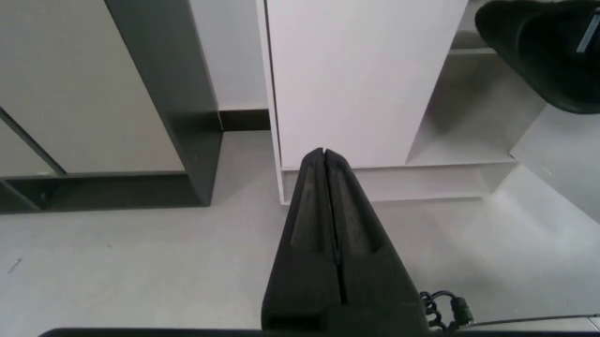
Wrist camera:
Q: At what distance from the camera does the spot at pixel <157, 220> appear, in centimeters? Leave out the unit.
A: 62
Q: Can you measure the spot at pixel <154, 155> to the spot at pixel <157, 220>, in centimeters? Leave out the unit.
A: 17
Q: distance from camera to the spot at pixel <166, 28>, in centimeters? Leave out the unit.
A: 46
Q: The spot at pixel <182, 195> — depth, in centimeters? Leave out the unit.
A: 62
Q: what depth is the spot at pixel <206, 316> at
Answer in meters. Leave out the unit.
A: 0.50
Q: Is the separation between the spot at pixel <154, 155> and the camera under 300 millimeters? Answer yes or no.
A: No
